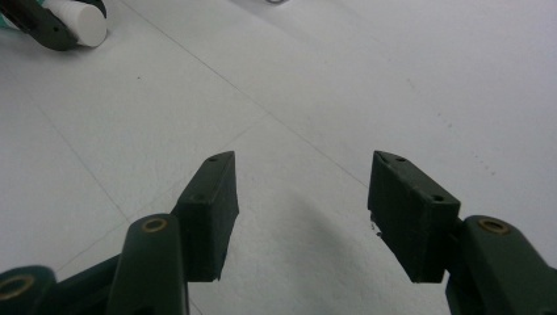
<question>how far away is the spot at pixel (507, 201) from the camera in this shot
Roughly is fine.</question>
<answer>14 centimeters</answer>
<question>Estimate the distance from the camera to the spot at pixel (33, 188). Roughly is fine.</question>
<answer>14 centimeters</answer>
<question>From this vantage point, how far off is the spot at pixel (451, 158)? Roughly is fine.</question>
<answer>16 centimeters</answer>
